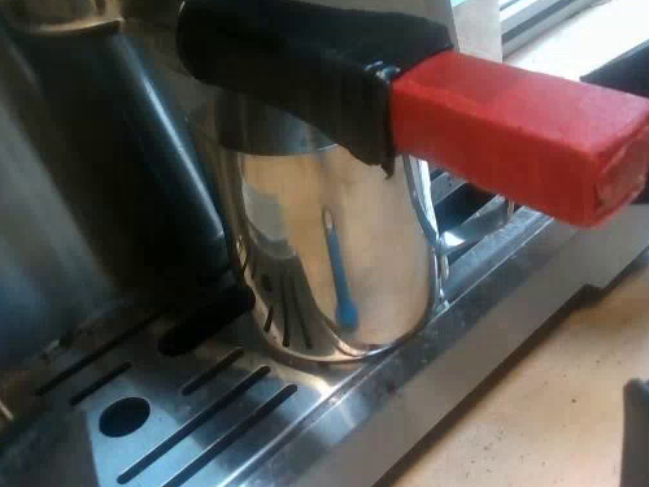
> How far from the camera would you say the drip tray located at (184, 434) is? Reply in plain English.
Approximately 0.273 m.
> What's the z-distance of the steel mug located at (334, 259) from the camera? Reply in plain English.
I'd estimate 0.266 m.
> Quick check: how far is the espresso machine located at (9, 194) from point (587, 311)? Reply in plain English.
~0.254 m
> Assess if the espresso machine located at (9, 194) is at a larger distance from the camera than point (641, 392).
yes
